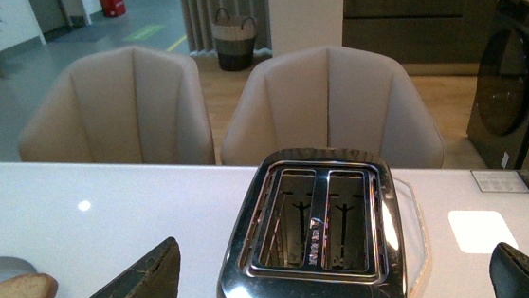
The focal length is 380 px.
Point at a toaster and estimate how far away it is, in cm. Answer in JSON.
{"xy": [313, 282], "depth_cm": 29.7}
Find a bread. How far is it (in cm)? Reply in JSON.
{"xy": [26, 294], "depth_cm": 42.2}
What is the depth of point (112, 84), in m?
0.96
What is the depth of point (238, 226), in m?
0.36
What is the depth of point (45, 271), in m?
0.56
